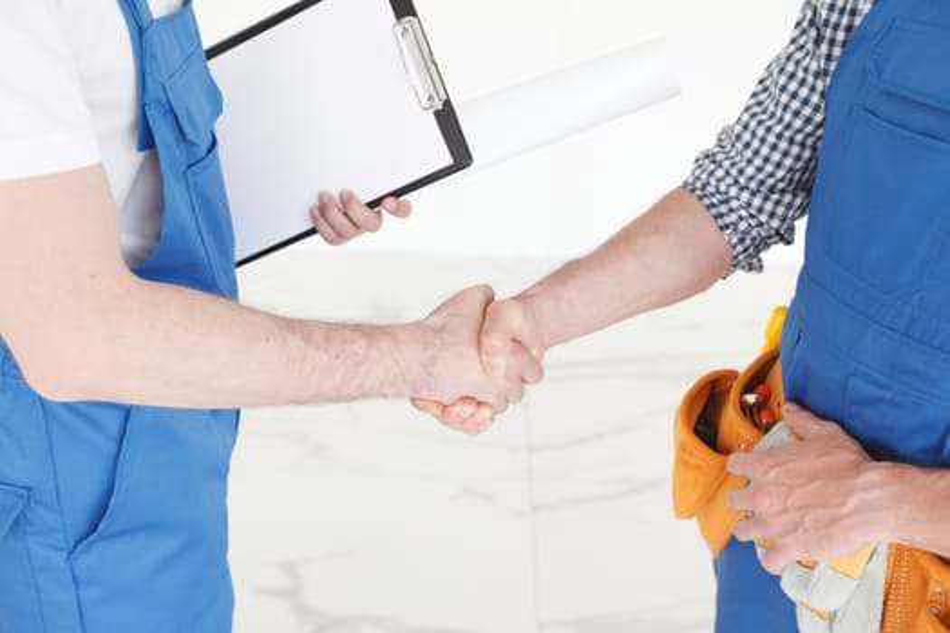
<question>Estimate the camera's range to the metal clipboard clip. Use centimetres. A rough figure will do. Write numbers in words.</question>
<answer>One hundred sixty-seven centimetres.</answer>
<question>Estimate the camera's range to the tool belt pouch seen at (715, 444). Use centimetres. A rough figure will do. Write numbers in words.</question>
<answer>One hundred sixty centimetres.</answer>
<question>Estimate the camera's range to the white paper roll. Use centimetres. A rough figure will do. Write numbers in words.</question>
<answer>One hundred eighty-seven centimetres.</answer>
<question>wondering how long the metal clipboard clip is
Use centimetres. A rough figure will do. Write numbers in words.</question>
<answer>Eight centimetres.</answer>
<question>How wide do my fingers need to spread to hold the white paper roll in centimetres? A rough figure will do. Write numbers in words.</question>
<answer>Six centimetres.</answer>
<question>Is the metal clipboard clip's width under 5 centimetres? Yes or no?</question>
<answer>Yes.</answer>
